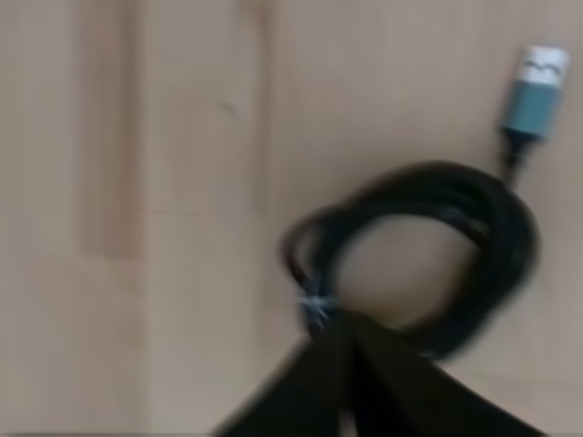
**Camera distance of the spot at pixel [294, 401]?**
6.5 centimetres

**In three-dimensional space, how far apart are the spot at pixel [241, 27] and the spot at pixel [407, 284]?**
11.7 centimetres

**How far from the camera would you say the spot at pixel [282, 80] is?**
18.8 centimetres

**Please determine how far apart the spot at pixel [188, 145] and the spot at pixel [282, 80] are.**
4.3 centimetres

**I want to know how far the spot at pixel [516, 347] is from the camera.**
21.0 centimetres

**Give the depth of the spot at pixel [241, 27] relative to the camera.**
18.4 centimetres

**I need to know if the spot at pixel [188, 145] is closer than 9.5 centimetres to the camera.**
nope

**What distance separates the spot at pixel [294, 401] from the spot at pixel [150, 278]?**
15.5 centimetres

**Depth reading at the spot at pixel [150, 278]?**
20.8 centimetres

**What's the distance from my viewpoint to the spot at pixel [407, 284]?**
20.5 centimetres

